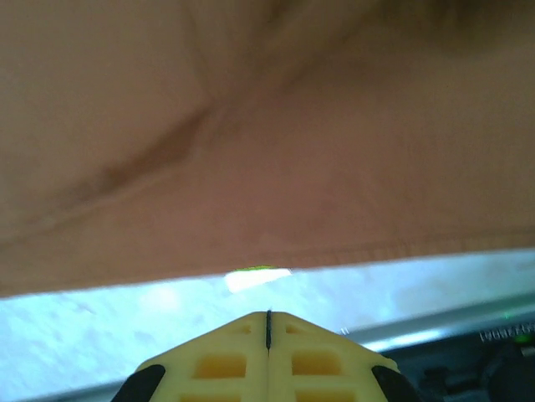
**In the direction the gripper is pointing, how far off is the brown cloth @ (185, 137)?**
14.6cm

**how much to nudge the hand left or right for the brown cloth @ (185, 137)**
left by 5.4cm

